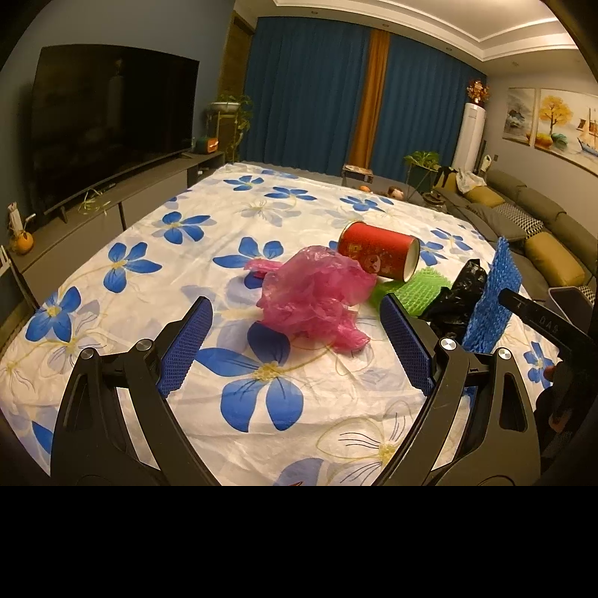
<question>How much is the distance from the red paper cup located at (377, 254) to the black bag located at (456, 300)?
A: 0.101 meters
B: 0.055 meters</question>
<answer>A</answer>
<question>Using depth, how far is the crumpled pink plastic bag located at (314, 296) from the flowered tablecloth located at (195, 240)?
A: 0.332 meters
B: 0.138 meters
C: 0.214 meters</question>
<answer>C</answer>
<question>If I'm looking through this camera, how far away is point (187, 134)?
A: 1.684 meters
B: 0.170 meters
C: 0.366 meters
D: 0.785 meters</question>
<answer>A</answer>
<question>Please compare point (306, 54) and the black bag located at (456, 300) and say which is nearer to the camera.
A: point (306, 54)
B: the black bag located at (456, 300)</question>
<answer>B</answer>
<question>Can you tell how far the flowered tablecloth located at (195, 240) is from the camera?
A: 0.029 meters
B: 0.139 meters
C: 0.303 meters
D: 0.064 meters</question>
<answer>C</answer>
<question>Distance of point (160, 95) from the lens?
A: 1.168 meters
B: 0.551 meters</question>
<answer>A</answer>
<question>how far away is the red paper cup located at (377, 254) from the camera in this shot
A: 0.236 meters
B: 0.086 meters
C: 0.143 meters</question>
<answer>A</answer>
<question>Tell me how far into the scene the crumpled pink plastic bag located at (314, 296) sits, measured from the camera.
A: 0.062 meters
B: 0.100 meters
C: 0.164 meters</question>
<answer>C</answer>
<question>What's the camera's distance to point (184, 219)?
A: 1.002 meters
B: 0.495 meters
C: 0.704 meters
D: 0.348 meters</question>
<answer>D</answer>
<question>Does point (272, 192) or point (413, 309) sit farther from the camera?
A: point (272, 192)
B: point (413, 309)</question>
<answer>A</answer>
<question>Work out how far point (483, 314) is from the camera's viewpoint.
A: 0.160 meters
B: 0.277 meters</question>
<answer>A</answer>
